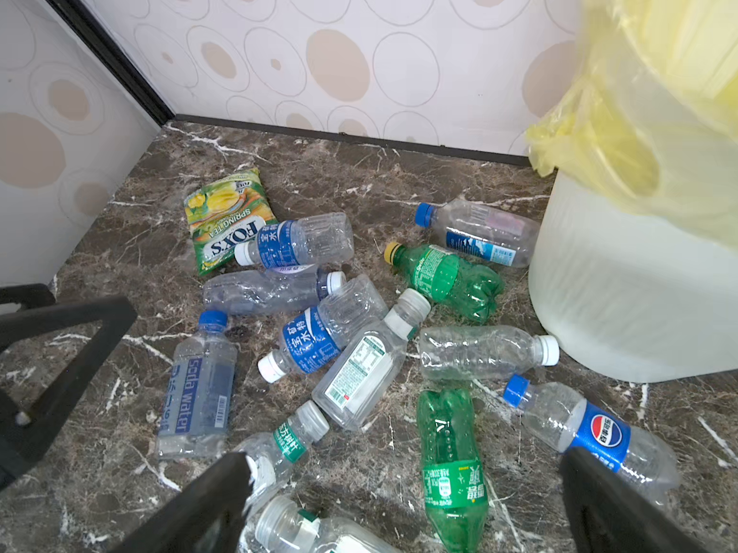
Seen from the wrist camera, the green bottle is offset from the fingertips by 1.7 in right.
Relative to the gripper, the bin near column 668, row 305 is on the right.
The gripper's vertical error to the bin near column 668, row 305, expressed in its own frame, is 0.8 in down.
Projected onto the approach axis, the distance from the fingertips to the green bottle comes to 5.4 in.
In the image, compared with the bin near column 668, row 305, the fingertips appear lower.
